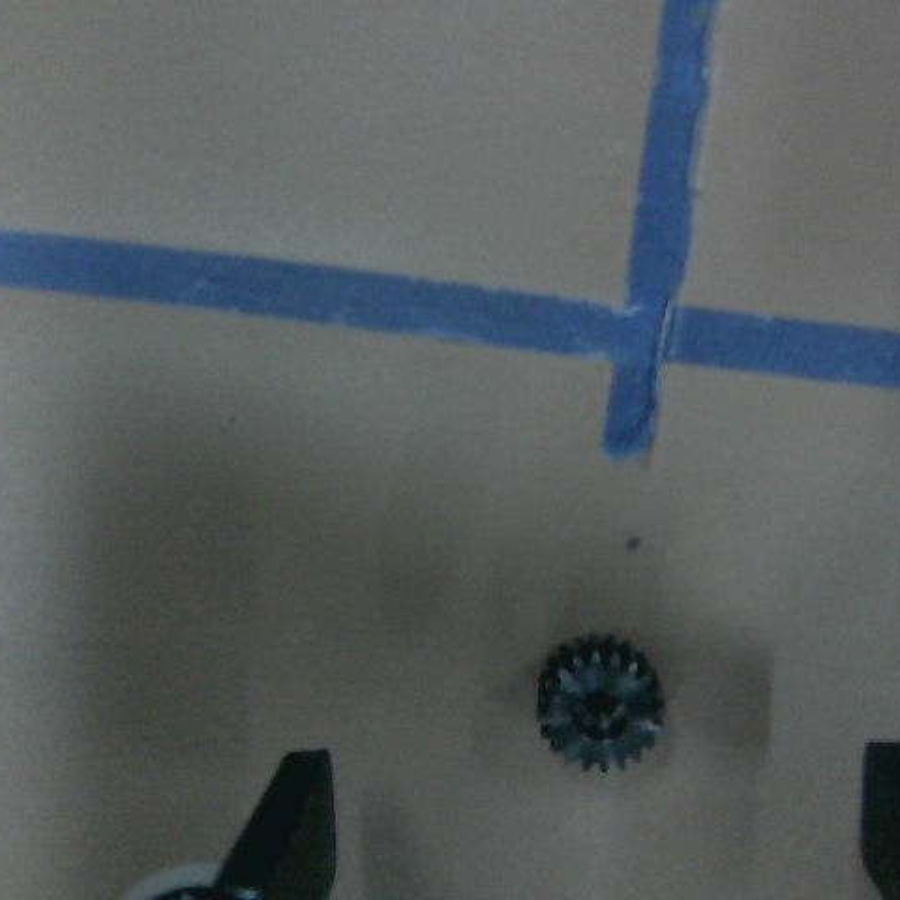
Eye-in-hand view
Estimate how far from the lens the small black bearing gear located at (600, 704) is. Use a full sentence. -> From the lens, the small black bearing gear located at (600, 704) is about 15.7 cm away.
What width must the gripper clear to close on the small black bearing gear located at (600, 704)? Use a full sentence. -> Side to side, the width of the small black bearing gear located at (600, 704) is about 2.2 cm.
